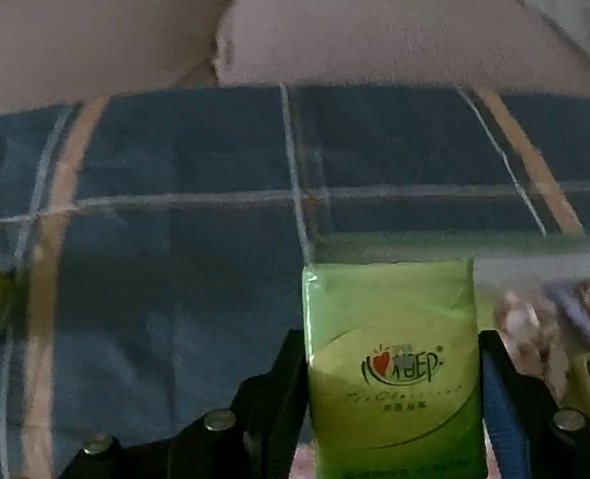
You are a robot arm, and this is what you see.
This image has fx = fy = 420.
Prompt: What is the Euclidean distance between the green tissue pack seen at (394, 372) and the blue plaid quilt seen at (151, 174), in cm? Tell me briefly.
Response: roughly 28.5 centimeters

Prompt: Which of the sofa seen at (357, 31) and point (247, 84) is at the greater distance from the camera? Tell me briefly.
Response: The sofa seen at (357, 31) is more distant.

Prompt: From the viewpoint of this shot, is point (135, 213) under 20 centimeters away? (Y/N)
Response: N

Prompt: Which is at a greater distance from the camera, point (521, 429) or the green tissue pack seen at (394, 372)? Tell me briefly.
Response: The green tissue pack seen at (394, 372) is the farther one.

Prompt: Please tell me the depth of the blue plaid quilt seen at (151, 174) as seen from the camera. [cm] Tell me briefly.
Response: It's 33.2 centimeters away.

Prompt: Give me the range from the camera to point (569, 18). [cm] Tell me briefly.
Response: 48.7 centimeters, roughly.

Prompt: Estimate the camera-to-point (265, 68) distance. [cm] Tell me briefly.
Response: Close to 46.3 centimeters.

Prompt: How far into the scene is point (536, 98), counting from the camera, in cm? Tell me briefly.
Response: 43.0 centimeters or so.

